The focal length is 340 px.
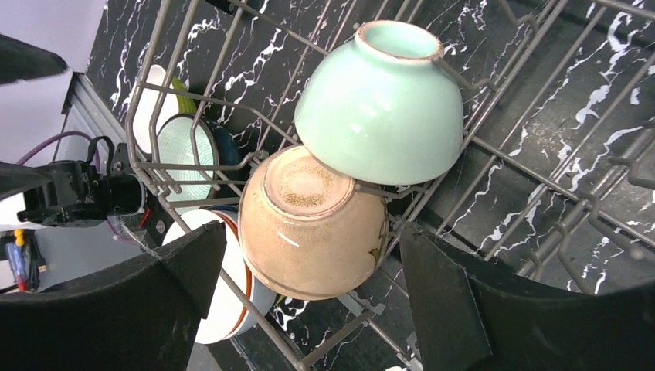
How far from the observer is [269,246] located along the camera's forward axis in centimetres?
20.8

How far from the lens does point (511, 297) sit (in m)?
0.063

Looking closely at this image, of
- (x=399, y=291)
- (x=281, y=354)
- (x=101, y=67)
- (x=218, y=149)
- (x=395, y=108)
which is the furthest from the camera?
(x=101, y=67)

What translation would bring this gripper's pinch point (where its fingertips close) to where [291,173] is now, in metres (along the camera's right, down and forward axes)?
(-0.016, -0.028, 0.072)

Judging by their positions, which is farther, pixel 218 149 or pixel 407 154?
pixel 218 149

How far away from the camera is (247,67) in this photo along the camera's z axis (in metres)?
0.410

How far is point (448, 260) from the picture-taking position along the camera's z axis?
0.095m

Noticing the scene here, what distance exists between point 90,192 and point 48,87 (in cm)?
34.7

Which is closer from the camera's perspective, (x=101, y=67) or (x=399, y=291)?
(x=399, y=291)

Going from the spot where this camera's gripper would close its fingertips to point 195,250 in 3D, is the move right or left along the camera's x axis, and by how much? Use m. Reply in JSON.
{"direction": "left", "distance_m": 0.038}

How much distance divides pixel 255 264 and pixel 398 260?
0.495 feet

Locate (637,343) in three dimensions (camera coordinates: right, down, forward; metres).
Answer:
(0.038, 0.019, 0.041)

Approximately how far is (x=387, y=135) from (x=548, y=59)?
0.530ft

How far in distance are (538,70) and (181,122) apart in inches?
13.68

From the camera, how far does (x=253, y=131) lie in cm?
40.8

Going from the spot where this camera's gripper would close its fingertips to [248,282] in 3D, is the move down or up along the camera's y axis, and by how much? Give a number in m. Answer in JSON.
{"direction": "down", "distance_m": 0.059}

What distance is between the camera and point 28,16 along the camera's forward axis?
1.752ft

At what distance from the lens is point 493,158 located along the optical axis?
10.72 inches

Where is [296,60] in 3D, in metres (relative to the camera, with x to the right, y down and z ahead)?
(-0.035, -0.143, 0.372)

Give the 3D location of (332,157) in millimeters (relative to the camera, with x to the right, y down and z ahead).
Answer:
(3, -19, 204)

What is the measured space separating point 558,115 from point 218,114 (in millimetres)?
374

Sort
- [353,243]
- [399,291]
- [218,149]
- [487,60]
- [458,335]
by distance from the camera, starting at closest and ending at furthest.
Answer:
[458,335], [353,243], [487,60], [399,291], [218,149]

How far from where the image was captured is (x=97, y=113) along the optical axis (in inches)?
23.90

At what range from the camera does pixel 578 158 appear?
24.4cm

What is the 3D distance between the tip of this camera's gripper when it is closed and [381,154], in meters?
0.071

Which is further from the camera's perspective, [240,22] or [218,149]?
[240,22]

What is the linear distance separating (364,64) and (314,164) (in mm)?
71
